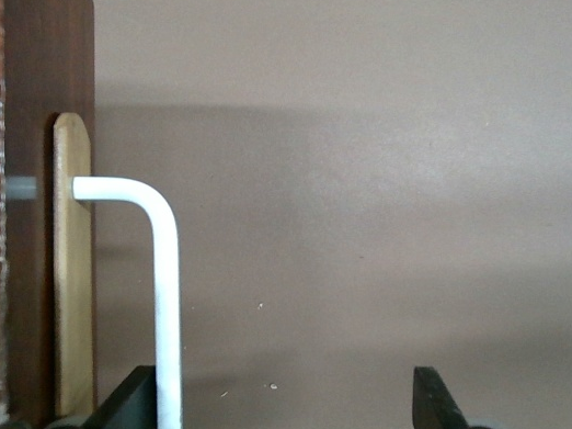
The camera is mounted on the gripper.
The white bar located at 88,189 is positioned to the gripper's left.
The vertical component of the white bar located at 88,189's offset from the gripper axis, in the wrist image, is 77 millimeters up.
